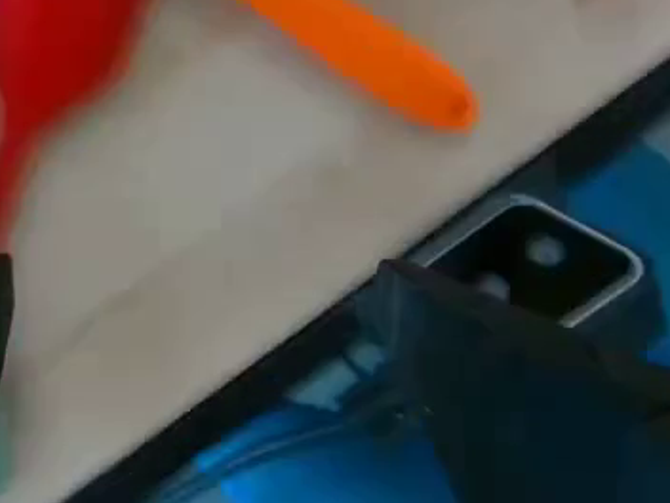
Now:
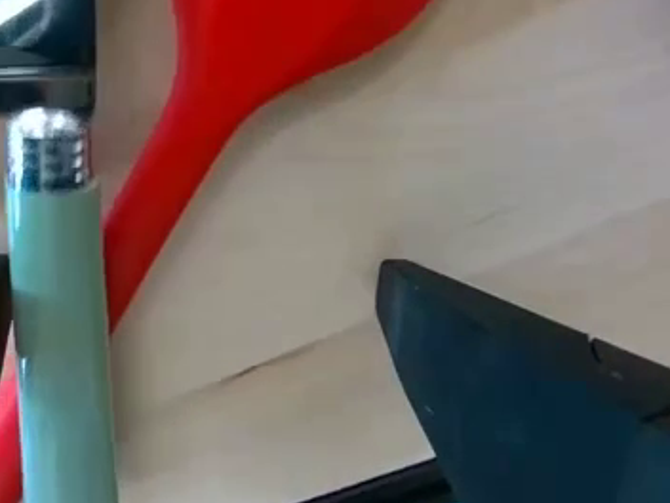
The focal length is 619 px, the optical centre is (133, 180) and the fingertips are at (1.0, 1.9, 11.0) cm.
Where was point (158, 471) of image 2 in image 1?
[34, 426]
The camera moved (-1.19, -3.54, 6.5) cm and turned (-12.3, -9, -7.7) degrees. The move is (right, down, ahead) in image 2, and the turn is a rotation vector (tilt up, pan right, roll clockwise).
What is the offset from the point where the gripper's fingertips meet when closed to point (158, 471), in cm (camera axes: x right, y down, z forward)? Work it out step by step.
Same point in image 1: (34, 426)
Lens distortion: small
Without the rotation = (34, 426) rotated by (12.3, 9, 7.7) degrees = (114, 272)
Disparity in y = 272 − 471 = -199 px
Pixels from centre = 272 − 180 = 92 px
Depth = (focal length × move down − pixels from centre × move ahead) / disparity = (619 × (-3.54) − 92 × 6.5) / (-199) = (-2191.26 − 598) / (-199) = -2789.26 / (-199) = 14.0 cm
Right of the camera = (x − centre x) × depth / focal length = (158 − 133) × 14.0 / 619 = 0.6 cm
Down from the camera = (y − centre y) × depth / focal length = (471 − 180) × 14.0 / 619 = 6.6 cm
Offset = (right, down, depth) − fingertips = (0.6, 6.6, 14.0) − (1.0, 1.9, 11.0) = (-0.4, 4.7, 3.0) cm
Is that point where the fingertips would close? no
